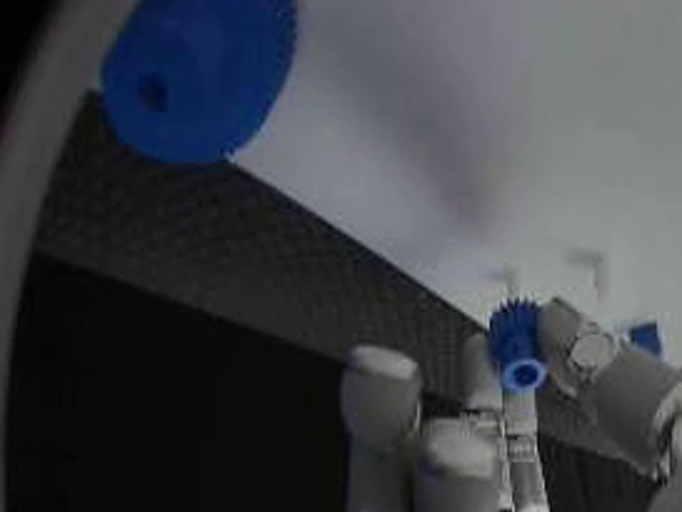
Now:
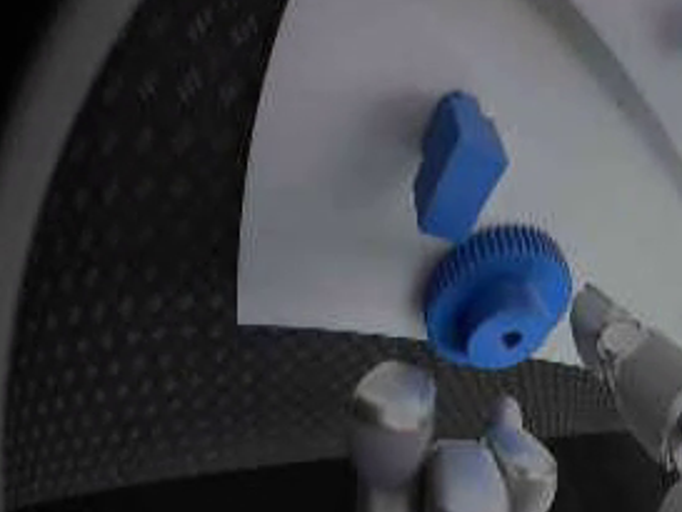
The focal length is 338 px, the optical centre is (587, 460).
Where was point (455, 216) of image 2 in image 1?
moved
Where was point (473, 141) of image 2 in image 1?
moved
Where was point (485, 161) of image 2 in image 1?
moved
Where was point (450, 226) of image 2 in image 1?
moved
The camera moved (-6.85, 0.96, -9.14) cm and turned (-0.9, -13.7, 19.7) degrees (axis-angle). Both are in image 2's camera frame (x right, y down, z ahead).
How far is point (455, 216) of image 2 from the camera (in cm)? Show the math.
In image 1: it moved, so can't triangulate
Depth ≈ 6.6 cm
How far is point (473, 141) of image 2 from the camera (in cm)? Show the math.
In image 1: it moved, so can't triangulate
Depth ≈ 5.4 cm
